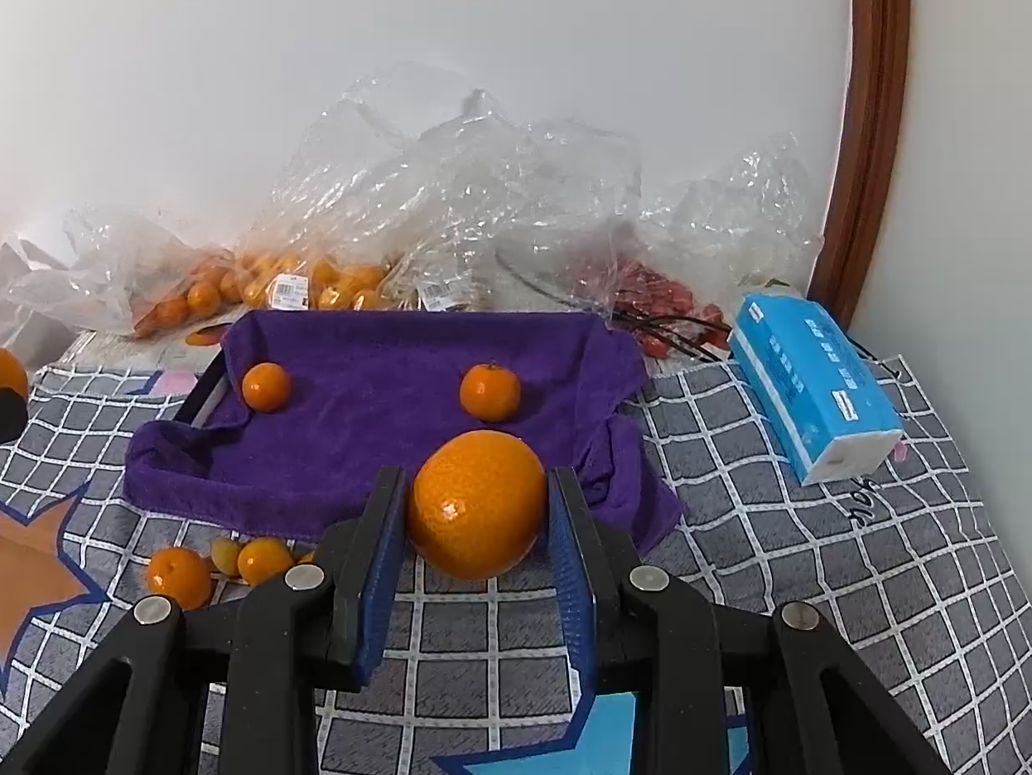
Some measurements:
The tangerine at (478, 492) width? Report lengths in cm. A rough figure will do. ~3 centimeters
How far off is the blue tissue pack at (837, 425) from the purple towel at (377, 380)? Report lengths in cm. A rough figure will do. ~35 centimeters
